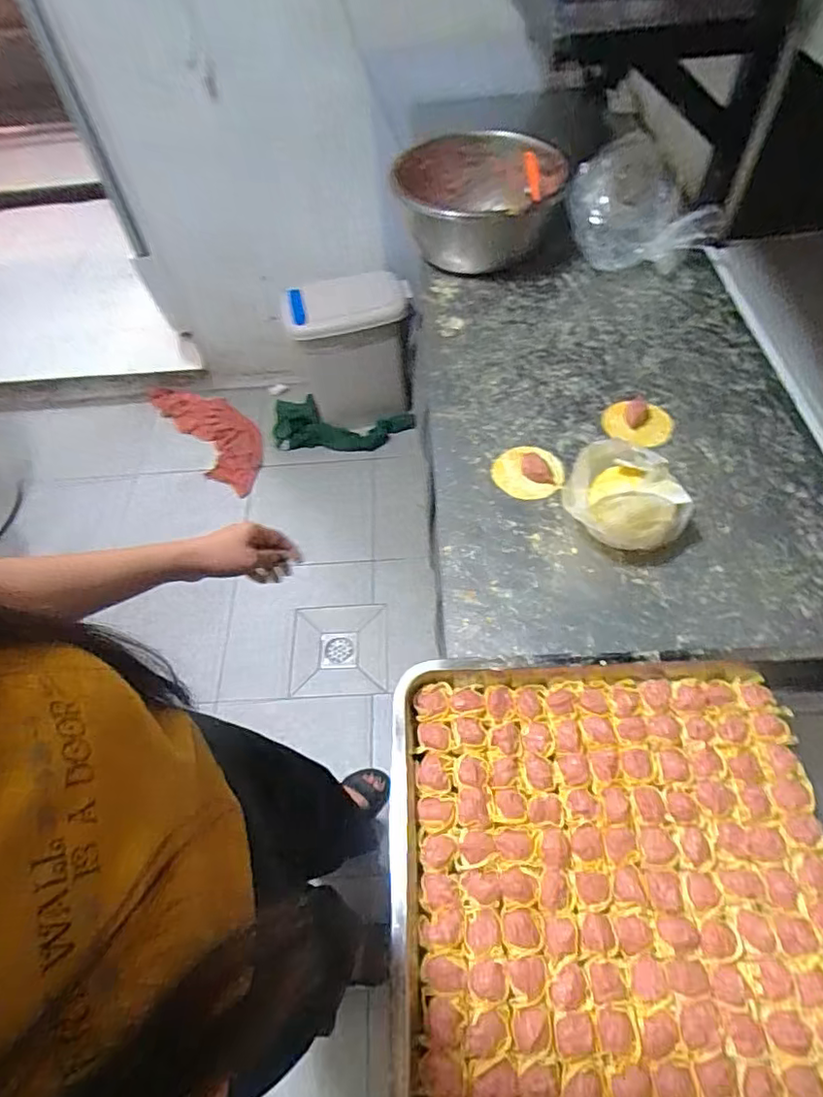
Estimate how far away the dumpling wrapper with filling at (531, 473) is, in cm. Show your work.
Edge pixels: (489, 473), (565, 473)
Actual size ≈ 9.5 cm
Size in pixels = 565 - 489 = 76 px
Focal length ≈ 570 px
Depth = focal length · actual size / size in pixels = 570 · 9.5 / 76 = 71.2 cm
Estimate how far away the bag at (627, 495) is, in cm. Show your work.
Edge pixels: (561, 498), (692, 498)
Actual size ≈ 14.4 cm
Size in pixels = 692 - 561 = 131 px
Depth = focal length · actual size / size in pixels = 570 · 14.4 / 131 = 62.7 cm
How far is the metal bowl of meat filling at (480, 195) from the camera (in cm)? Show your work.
Edge pixels: (390, 178), (568, 178)
Actual size ≈ 30.8 cm
Size in pixels = 568 - 390 = 178 px
Depth = focal length · actual size / size in pixels = 570 · 30.8 / 178 = 98.6 cm
